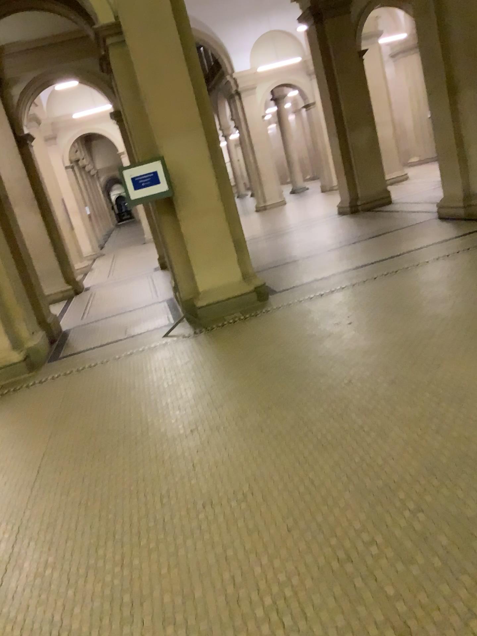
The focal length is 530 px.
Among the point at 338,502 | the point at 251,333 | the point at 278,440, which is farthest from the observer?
the point at 251,333

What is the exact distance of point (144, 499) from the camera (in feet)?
8.74

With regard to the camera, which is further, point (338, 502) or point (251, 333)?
point (251, 333)

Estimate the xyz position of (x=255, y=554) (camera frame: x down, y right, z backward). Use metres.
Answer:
(0.96, 0.07, -2.08)

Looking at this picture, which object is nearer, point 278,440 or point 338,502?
point 338,502

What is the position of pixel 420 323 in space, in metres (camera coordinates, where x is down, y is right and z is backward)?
(0.09, 1.40, -4.05)

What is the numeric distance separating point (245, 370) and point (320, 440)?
1356mm

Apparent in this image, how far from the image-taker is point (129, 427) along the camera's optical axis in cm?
359

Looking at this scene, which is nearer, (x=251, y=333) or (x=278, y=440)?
(x=278, y=440)

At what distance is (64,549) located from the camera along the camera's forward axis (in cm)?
243

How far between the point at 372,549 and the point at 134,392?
265 cm

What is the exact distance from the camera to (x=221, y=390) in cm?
381

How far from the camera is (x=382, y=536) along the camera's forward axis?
1990mm

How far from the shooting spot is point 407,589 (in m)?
1.74

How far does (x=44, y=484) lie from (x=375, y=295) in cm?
330

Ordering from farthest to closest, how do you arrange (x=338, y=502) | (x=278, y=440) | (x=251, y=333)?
1. (x=251, y=333)
2. (x=278, y=440)
3. (x=338, y=502)

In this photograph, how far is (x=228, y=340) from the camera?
4918 mm

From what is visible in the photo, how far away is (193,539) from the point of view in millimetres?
2262

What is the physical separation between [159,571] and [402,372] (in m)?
1.91

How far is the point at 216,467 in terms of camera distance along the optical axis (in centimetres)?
279

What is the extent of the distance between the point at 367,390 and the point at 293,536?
1.29m

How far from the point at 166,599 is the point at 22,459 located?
191 centimetres

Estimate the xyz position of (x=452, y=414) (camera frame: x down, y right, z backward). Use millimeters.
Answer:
(525, 1087, -2666)
